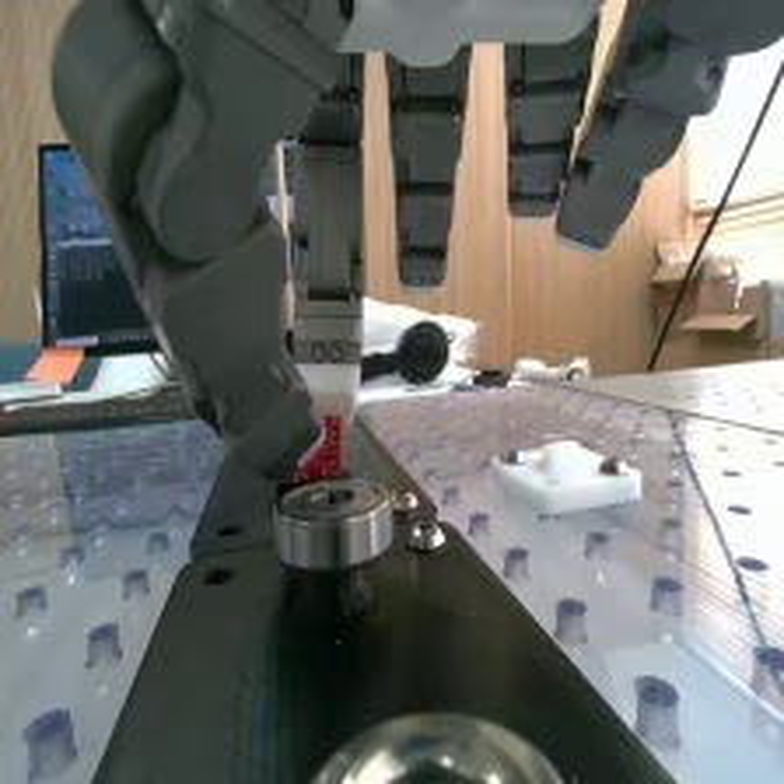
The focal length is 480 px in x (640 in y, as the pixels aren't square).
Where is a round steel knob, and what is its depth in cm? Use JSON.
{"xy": [334, 523], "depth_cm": 8.7}
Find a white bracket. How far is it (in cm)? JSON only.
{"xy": [568, 477], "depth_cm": 15.9}
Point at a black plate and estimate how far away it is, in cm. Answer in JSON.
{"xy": [351, 673], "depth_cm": 7.6}
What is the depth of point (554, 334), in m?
2.93
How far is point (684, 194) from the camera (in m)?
3.16
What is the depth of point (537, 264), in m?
2.85
